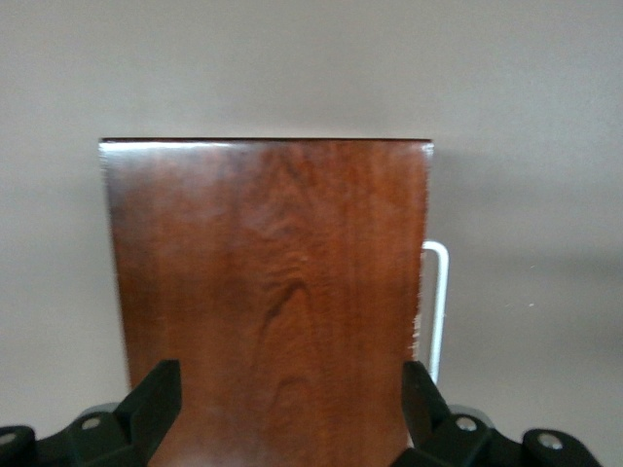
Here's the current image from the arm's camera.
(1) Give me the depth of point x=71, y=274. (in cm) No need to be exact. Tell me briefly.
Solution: The camera is separated from point x=71, y=274 by 55 centimeters.
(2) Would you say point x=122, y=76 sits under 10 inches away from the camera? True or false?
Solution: false
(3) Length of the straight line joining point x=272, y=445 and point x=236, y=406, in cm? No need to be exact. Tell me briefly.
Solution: Point x=236, y=406 lies at a distance from point x=272, y=445 of about 5 centimeters.
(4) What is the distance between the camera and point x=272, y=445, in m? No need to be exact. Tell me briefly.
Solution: In camera coordinates, point x=272, y=445 has a depth of 0.35 meters.
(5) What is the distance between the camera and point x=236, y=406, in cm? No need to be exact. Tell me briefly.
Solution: Point x=236, y=406 is at a depth of 34 centimeters.
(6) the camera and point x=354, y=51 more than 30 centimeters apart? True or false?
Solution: true
